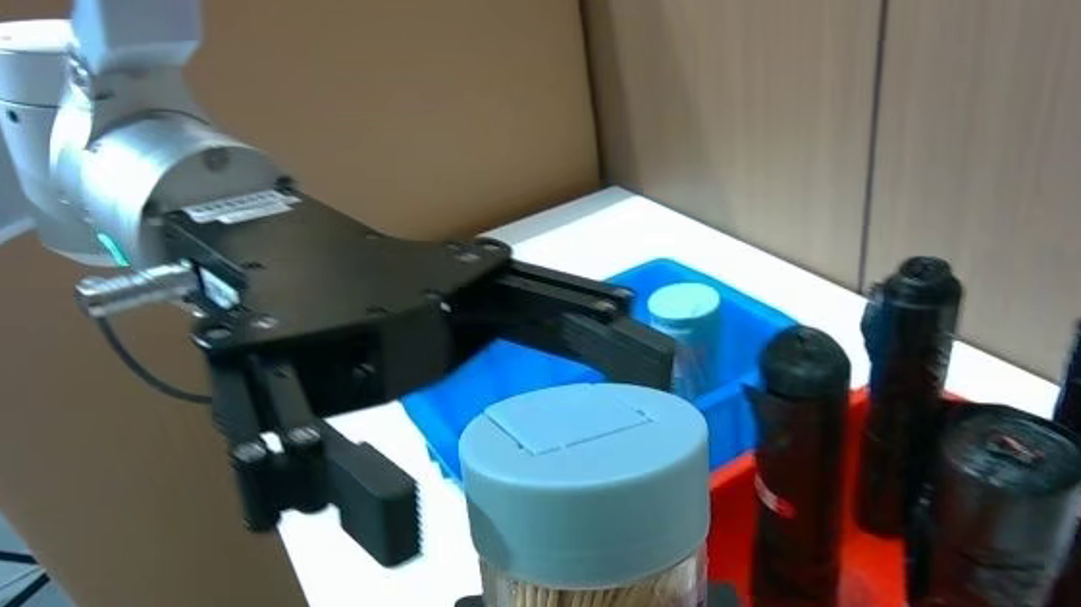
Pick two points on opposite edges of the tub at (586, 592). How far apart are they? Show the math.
True size ≈ 4.2 cm
Edges: (482, 593), (706, 566)
Size in the image = √((706 − 482)² + (593 − 566)²) = 226 px
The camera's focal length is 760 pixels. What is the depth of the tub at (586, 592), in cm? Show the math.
Depth = focal length × true size ÷ size in the image = 760 × 4.2 ÷ 226 = 14.1 cm
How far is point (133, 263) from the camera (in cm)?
24.0
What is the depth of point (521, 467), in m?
0.130
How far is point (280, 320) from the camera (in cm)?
17.6
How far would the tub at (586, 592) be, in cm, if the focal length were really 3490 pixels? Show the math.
Depth = focal length × true size ÷ size in the image = 3490 × 4.2 ÷ 226 = 64.9 cm
